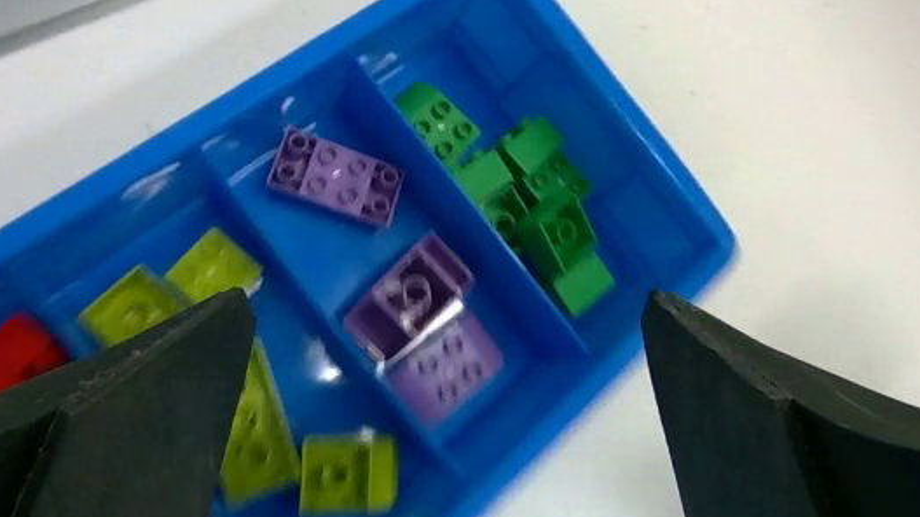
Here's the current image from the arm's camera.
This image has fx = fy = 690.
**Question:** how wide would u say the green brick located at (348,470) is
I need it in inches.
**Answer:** Around 1.7 inches across.

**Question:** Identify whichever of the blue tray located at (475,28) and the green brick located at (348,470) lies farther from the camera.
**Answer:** The blue tray is further.

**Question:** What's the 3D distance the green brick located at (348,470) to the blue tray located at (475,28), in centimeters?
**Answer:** approx 23.8 centimeters

